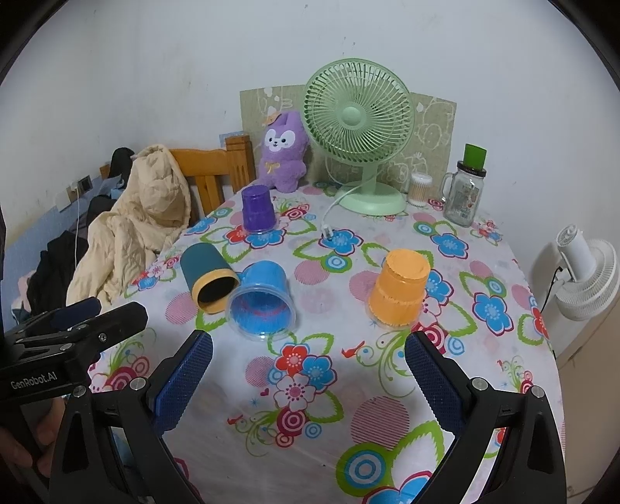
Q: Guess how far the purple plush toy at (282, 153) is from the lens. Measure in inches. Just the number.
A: 21.5
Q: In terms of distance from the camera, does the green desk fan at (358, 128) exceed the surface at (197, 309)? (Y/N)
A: Y
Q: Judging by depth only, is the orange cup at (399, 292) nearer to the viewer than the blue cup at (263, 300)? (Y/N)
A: Y
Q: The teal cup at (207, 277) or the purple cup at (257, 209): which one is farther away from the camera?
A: purple cup
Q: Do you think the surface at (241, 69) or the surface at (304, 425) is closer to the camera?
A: surface at (304, 425)
